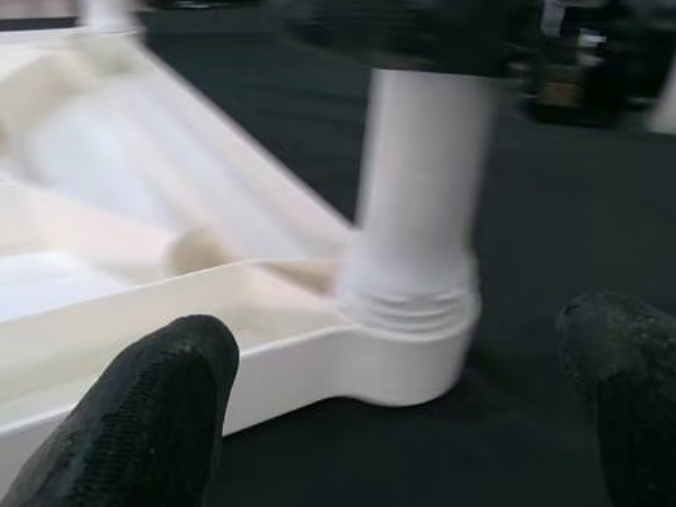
nearer of the round corner socket at 407,342 and the spot at 502,2 = The spot at 502,2.
camera-to-spot at 625,14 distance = 12.1 cm.
closer to camera (the spot at 420,310 vs the spot at 140,233) = The spot at 420,310.
depth excess of the spot at 97,250 over the spot at 279,309 = 3.9 cm.
the spot at 375,498 z distance from camera = 19.0 cm.
measured distance the round corner socket at 407,342 to the spot at 420,310 = 1.2 cm.
Distance (the spot at 97,250, the spot at 625,14) = 22.5 cm.
